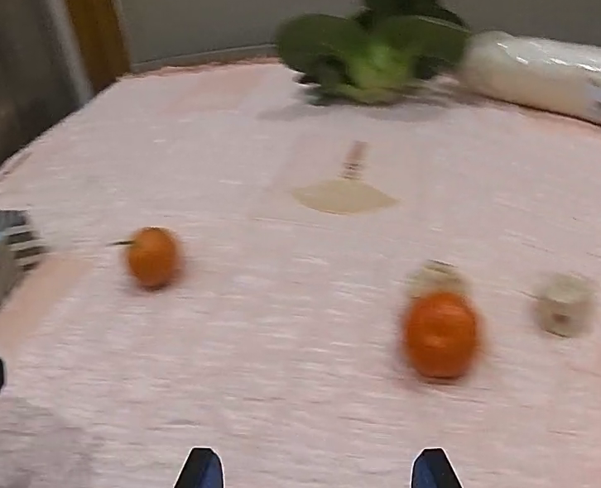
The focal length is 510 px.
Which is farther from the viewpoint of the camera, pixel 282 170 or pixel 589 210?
pixel 282 170

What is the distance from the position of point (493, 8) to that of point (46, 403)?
71.9 cm

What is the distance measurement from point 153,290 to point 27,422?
0.335 ft

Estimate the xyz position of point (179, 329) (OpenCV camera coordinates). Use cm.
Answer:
(-6.2, 4.2, 25.1)

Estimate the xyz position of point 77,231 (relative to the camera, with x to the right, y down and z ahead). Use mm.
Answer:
(-165, -14, 354)

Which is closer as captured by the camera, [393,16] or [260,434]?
[260,434]

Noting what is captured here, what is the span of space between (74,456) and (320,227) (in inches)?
7.47

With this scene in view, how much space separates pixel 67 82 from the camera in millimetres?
792

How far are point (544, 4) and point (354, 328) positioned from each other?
630mm

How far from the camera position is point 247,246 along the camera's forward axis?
0.988 feet

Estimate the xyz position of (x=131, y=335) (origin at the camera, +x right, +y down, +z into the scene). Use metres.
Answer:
(-0.088, 0.046, 0.252)

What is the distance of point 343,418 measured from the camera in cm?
19.3

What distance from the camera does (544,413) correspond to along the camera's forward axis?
179mm

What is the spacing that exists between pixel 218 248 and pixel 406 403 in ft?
0.513

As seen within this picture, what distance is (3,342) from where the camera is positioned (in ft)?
0.865

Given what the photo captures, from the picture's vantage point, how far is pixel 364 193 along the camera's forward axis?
0.333 m

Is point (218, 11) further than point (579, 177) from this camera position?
Yes

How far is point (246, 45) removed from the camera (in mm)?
807

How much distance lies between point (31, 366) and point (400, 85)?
0.372 meters

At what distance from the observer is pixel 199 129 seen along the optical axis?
0.476 metres

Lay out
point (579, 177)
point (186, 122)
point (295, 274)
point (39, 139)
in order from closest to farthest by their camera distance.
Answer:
point (295, 274), point (579, 177), point (186, 122), point (39, 139)

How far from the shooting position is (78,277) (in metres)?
0.305

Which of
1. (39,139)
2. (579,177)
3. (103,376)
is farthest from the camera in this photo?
(39,139)
